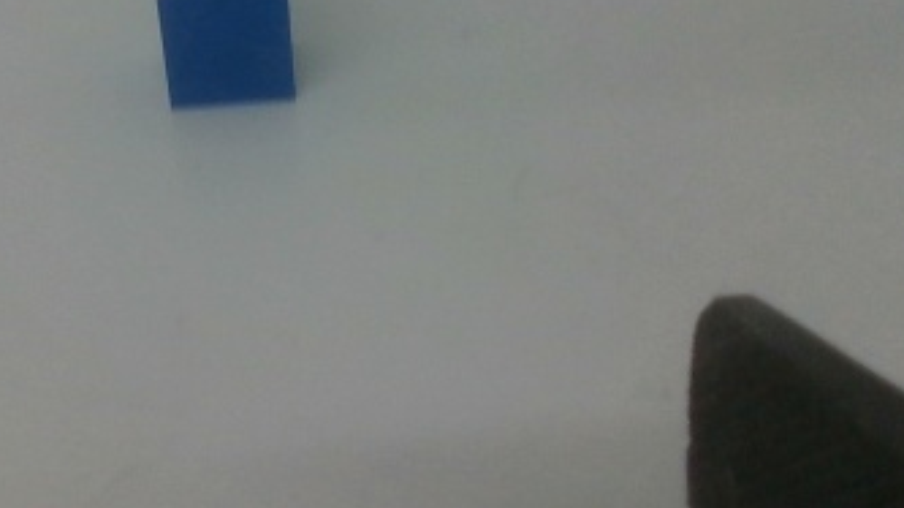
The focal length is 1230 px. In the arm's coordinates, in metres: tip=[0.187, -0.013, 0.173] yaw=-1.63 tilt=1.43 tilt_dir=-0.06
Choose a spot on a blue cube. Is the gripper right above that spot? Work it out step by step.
Blue cube: at (232, 23)
Where the gripper would land: below the image
Error right in the image ≈ -0.030 m
Error up in the image ≈ 0.338 m
Image right, in the arm's axes = (cos(yaw), sin(yaw)) = (cos(-1.63), sin(-1.63)) = (-0.059, -0.998)
Image up, in the arm's axes = (-sin(yaw), cos(yaw)) = (0.998, -0.059)
Move = error right × image right + error up × image up = -0.030 × (-0.059, -0.998) + 0.338 × (0.998, -0.059) = (0.339, 0.010) m
New position = tip + move = (0.187, -0.013) + (0.339, 0.010) = (0.526, -0.003) m
Length of the move = √(0.339² + 0.010²) = 0.339 m
Lined up (within 0.02 m)? 0.339 ≥ 0.02, so no
